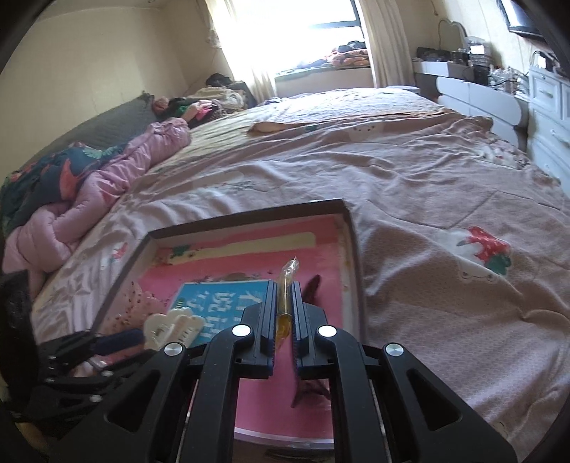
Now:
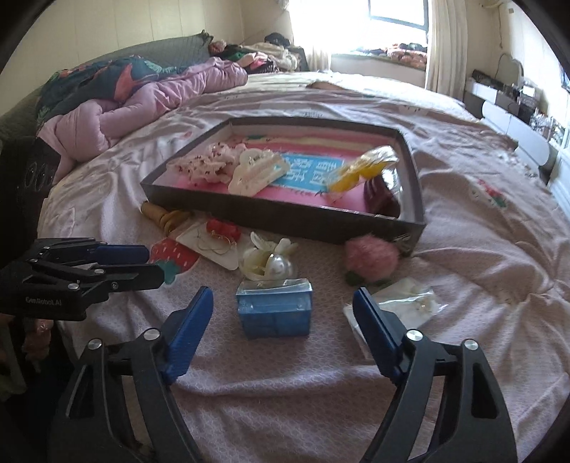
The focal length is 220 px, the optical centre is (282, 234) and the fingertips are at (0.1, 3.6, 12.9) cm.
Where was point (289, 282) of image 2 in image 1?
out of view
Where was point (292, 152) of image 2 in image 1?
[213, 279]
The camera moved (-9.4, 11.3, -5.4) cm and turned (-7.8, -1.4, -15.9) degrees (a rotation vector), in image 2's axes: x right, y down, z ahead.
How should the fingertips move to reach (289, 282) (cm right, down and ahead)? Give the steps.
In image 1: out of view, so can't triangulate
Depth by eye ≈ 12.8 cm
Right of the camera = (x - centre x) * depth / focal length = (289 - 282) * 12.8 / 220 = 0.4 cm
Down from the camera = (y - centre y) * depth / focal length = (282 - 234) * 12.8 / 220 = 2.8 cm
From the fingertips = (right, down, depth) - fingertips = (0.4, 2.8, 12.8) - (0.1, 3.6, 12.9) = (0.3, -0.8, -0.1) cm
If I closed now, would that point be between the fingertips? yes
